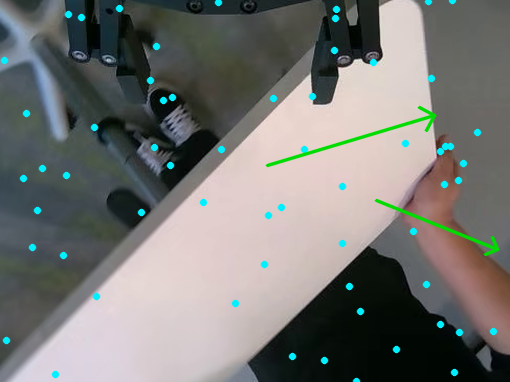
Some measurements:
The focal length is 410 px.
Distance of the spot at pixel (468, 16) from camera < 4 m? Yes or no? Yes.
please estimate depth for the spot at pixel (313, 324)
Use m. 0.76 m.
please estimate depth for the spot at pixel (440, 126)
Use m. 1.38 m.
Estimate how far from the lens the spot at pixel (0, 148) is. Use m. 1.05 m.
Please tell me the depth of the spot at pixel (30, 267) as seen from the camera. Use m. 1.36 m.
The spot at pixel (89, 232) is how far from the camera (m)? 1.45 m.
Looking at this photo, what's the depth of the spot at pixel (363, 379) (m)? 0.67 m.
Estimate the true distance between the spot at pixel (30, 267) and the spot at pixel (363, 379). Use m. 1.16 m.
